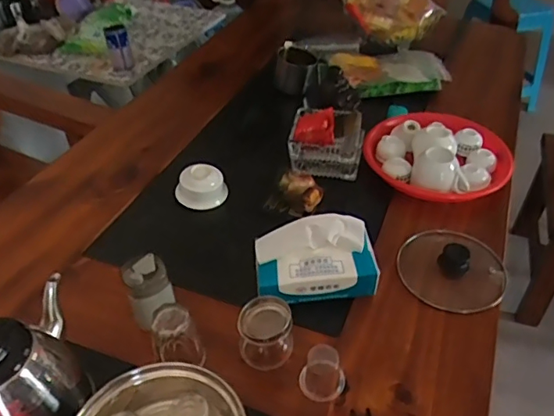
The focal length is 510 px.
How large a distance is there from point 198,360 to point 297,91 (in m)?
0.669

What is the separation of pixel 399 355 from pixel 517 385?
972mm

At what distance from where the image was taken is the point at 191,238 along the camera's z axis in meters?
0.792

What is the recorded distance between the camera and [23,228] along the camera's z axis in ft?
2.736

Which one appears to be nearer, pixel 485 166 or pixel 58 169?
pixel 485 166

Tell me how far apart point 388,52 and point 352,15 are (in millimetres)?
118

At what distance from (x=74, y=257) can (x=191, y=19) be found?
1271 millimetres

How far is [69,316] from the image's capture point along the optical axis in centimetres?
67.9

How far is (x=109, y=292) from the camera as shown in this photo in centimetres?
69.2

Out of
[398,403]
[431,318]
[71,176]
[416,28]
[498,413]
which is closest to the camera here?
[398,403]

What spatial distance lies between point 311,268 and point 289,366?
0.402ft

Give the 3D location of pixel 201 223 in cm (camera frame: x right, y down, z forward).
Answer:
(-11.9, 2.4, 81.1)

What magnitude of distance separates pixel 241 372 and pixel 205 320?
8.8cm

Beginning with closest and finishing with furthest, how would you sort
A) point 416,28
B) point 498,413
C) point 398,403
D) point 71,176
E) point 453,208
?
point 398,403, point 453,208, point 71,176, point 416,28, point 498,413

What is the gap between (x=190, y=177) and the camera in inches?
32.64

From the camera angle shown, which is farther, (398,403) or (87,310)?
(87,310)

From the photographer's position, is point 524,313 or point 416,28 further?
point 524,313

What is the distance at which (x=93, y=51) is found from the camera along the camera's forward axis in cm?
159.3

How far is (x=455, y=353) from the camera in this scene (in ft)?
1.965

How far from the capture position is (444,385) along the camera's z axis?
58.3 cm

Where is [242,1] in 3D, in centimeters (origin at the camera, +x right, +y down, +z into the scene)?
(-14.7, -89.2, 221.1)

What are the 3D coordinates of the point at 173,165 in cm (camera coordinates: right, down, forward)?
(-17.0, -7.0, 85.4)

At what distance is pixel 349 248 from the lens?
668mm
